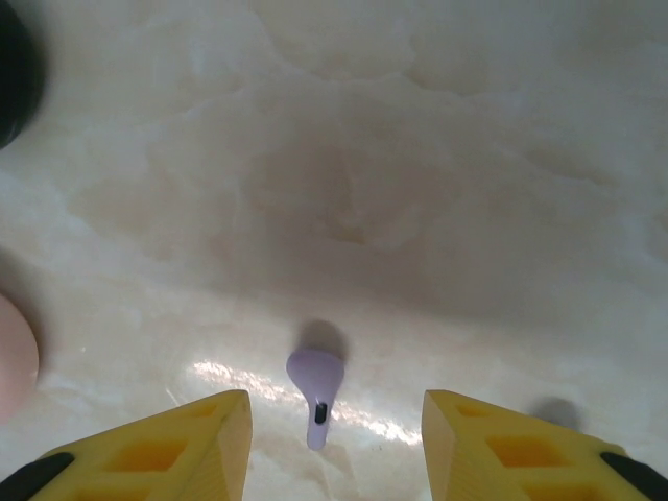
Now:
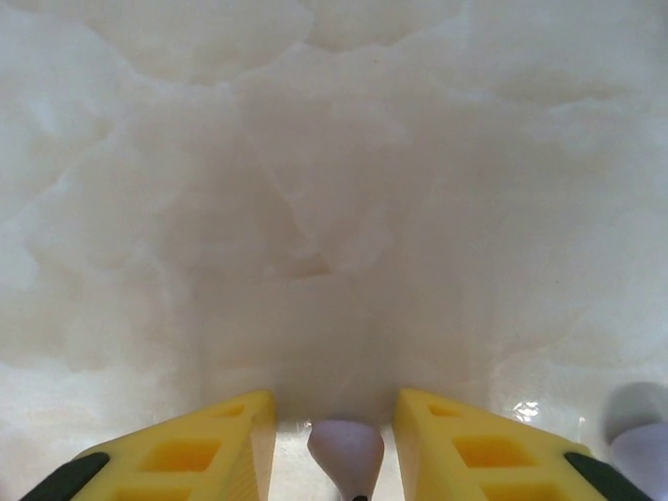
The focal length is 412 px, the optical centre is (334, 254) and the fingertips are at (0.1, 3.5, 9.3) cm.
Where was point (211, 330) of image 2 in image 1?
[261, 257]
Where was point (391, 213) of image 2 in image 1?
[423, 214]
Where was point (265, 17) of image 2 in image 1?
[381, 46]
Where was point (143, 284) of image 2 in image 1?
[223, 206]
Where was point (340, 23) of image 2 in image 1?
[432, 69]
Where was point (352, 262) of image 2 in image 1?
[382, 241]
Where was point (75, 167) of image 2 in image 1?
[204, 105]
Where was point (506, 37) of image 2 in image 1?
[545, 118]
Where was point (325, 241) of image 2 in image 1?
[367, 219]
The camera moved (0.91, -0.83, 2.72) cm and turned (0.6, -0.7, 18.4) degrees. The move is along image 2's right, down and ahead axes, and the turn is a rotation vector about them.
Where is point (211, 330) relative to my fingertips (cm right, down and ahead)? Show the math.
Same point in image 1: (261, 257)
Lens distortion: small
With the camera's turn undone = (261, 257) rotated by (-0.6, 0.7, -18.4) degrees = (271, 283)
Parallax in x = 271 - 211 = 60 px
Pixels from centre = 271 - 334 = -63 px
Depth = (focal length × move right - pixels from centre × move ahead) / parallax = (412 × 0.91 - (-63) × 2.72) / 60 = (374.92 - (-171.36)) / 60 = 546.28 / 60 = 9.1 cm
Right of the camera = (x - centre x) × depth / focal length = (211 - 334) × 9.1 / 412 = -2.7 cm
Down from the camera = (y - centre y) × depth / focal length = (330 - 254) × 9.1 / 412 = 1.7 cm
Offset = (right, down, depth) - fingertips = (-2.7, 1.7, 9.1) - (0.1, 3.5, 9.3) = (-2.8, -1.8, -0.2) cm
Between the fingers? maybe
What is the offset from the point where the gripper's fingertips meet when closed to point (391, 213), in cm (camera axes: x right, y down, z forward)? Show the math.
Same point in image 1: (423, 214)
Lens distortion: small
With the camera's turn undone = (423, 214) rotated by (-0.6, 0.7, -18.4) degrees = (412, 191)
Parallax in y = 191 - 213 = -22 px
Pixels from centre = 191 - 254 = -63 px
Depth = (focal length × move down - pixels from centre × move ahead) / parallax = (412 × (-0.83) - (-63) × 2.72) / (-22) = (-341.96 - (-171.36)) / (-22) = -170.6 / (-22) = 7.8 cm
Right of the camera = (x - centre x) × depth / focal length = (391 - 334) × 7.8 / 412 = 1.1 cm
Down from the camera = (y - centre y) × depth / focal length = (213 - 254) × 7.8 / 412 = -0.8 cm
Offset = (right, down, depth) - fingertips = (1.1, -0.8, 7.8) - (0.1, 3.5, 9.3) = (1.0, -4.3, -1.5) cm
Between the fingers? no
